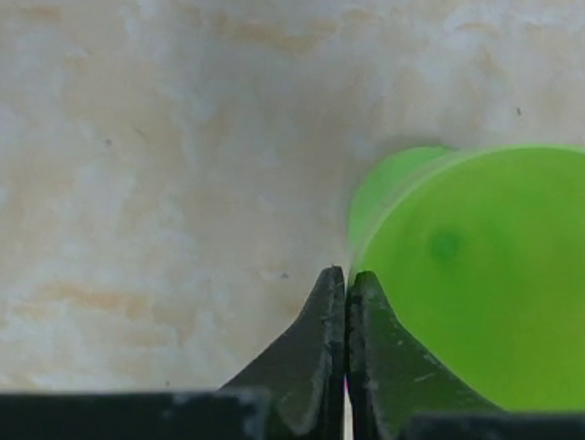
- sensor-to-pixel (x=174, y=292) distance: 30.3 centimetres.
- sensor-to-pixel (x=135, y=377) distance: 30.5 centimetres.
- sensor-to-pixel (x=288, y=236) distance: 30.3 centimetres.
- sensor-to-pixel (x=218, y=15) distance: 29.3 centimetres.
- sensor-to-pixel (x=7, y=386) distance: 30.1 centimetres.
